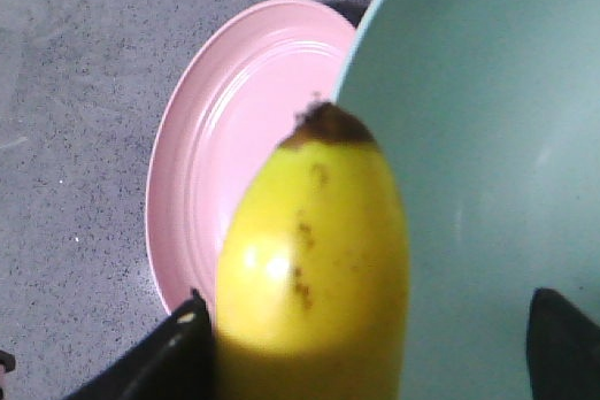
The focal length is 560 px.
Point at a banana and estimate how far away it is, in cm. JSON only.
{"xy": [314, 285], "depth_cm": 9.0}
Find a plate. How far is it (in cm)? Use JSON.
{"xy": [275, 59], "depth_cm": 33.8}
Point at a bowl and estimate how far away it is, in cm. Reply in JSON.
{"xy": [533, 76], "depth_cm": 20.5}
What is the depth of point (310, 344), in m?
0.09
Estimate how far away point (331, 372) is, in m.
0.09
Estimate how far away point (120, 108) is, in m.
0.48
